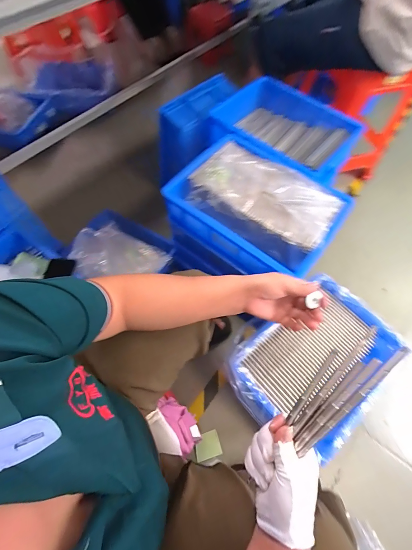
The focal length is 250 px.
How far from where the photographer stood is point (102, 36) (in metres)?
1.552

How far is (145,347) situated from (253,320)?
15.01 inches

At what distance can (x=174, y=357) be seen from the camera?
49.2 cm

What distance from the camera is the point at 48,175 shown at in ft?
3.760

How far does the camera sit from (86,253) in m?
0.735

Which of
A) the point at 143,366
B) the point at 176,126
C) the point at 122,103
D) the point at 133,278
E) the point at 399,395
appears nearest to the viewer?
the point at 133,278

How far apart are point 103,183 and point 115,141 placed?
0.226 metres

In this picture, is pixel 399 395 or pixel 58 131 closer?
pixel 399 395

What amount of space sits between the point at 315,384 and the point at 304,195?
47.1cm

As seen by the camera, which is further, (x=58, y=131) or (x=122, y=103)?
(x=122, y=103)

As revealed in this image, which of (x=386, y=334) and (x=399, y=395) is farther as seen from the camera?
(x=399, y=395)

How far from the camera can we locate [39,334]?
24.0cm

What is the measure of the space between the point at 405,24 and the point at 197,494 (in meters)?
1.174

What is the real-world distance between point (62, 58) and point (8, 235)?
120.7 cm

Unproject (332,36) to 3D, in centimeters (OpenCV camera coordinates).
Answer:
(40.5, -76.2, 81.5)

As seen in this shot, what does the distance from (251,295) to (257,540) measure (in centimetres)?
30.1

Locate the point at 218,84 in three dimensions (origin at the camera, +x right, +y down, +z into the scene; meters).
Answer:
(0.045, -0.660, 0.887)

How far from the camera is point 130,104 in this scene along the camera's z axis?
130.8cm

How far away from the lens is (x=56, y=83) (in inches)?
51.00

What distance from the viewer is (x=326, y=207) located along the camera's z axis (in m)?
0.629

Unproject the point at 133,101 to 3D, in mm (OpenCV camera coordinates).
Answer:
(-372, -887, 1308)

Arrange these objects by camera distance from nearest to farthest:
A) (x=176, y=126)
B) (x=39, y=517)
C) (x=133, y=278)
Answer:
1. (x=39, y=517)
2. (x=133, y=278)
3. (x=176, y=126)

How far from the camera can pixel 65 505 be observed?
201 mm
